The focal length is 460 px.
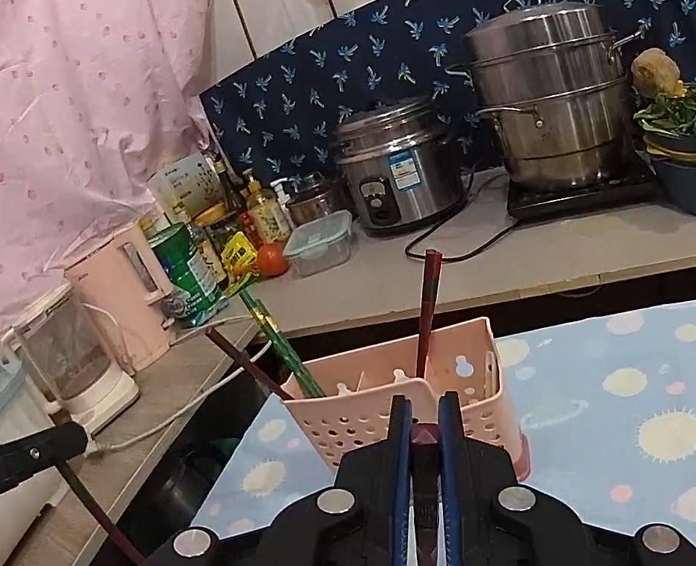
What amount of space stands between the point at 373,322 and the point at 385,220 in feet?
1.013

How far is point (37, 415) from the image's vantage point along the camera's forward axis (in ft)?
1.726

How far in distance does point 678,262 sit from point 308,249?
678 mm

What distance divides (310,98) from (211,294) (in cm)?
59.3

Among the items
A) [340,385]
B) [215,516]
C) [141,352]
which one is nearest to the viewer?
[340,385]

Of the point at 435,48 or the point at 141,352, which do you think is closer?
the point at 141,352

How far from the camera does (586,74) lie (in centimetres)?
62.4

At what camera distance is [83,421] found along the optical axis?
65.9 cm

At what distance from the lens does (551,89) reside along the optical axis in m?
0.649

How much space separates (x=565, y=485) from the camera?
0.340 meters

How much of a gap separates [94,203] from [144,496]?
0.647m

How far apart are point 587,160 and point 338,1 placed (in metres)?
0.849

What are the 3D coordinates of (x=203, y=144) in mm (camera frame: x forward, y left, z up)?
(1361, 463, 426)

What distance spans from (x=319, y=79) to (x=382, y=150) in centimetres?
40.8

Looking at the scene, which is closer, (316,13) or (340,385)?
(340,385)

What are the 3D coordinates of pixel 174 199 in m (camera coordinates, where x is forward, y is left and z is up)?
(1.196, 0.479, 0.226)

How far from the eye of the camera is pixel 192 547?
0.065 metres

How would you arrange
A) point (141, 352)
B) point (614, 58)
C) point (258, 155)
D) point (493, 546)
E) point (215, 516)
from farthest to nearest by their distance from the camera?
point (258, 155)
point (141, 352)
point (614, 58)
point (215, 516)
point (493, 546)

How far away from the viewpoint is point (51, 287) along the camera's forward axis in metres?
0.819

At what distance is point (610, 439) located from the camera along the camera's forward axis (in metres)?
0.359

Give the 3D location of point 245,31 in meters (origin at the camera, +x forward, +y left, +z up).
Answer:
(1.257, 0.341, 0.763)

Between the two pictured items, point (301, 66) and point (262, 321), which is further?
point (301, 66)

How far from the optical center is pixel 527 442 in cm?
40.3
